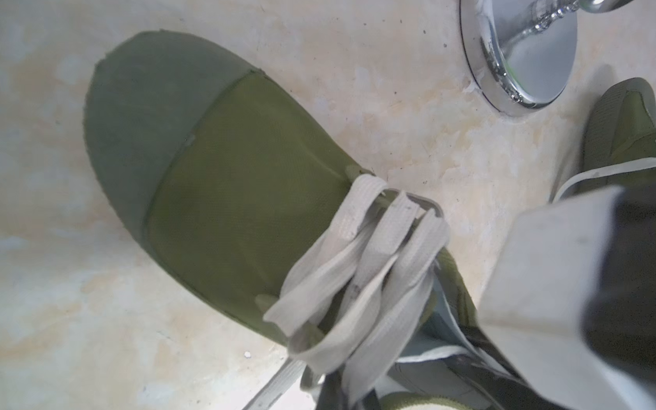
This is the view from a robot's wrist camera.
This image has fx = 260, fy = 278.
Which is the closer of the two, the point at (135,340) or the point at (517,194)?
point at (135,340)
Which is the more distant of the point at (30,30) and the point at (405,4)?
point at (405,4)
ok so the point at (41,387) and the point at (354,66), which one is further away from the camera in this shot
point at (354,66)
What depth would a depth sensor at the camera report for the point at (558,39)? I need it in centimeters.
25.1
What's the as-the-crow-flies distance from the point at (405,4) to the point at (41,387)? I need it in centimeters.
30.0
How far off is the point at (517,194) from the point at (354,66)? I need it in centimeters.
20.8
